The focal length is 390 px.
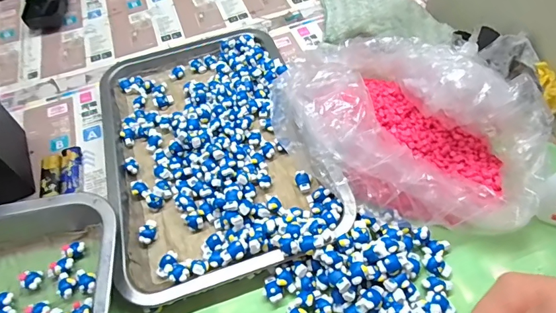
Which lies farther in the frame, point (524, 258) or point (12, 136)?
point (12, 136)

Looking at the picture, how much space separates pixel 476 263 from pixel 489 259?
0.036 feet

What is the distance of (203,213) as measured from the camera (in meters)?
0.359

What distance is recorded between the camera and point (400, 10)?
0.501m

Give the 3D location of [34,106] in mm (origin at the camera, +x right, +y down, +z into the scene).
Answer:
(-296, -61, 482)

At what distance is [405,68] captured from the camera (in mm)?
397

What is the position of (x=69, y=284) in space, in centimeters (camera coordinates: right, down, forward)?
(-17.3, 10.6, 32.8)

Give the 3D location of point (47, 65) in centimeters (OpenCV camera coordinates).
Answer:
(-30.7, -12.1, 52.9)

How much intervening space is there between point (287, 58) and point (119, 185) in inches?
9.92

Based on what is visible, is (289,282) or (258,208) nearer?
(289,282)

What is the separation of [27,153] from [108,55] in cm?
16.9

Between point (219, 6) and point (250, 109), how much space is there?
0.229m

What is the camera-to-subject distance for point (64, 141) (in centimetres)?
44.4

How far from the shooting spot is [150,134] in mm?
426

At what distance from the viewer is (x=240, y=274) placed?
0.325 meters

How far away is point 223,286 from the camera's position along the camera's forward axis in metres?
0.326

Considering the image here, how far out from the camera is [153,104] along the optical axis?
1.502 ft

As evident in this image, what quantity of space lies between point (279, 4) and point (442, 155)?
0.331 metres

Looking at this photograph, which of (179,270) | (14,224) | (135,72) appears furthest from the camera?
(135,72)

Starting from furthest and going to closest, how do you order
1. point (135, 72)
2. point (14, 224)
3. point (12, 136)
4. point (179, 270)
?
point (135, 72), point (12, 136), point (14, 224), point (179, 270)

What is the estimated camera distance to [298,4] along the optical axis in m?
0.561

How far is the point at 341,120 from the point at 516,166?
0.525 ft

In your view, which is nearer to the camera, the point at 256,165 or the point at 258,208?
the point at 258,208
